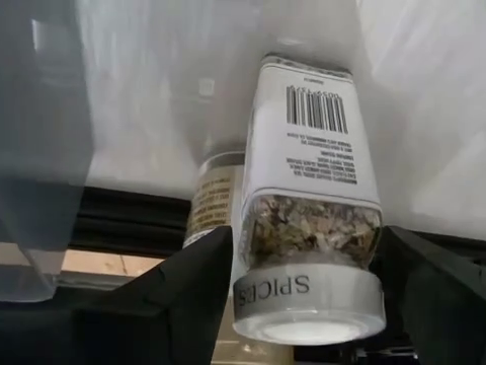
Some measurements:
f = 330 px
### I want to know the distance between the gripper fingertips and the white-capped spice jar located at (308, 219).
2.1 centimetres.

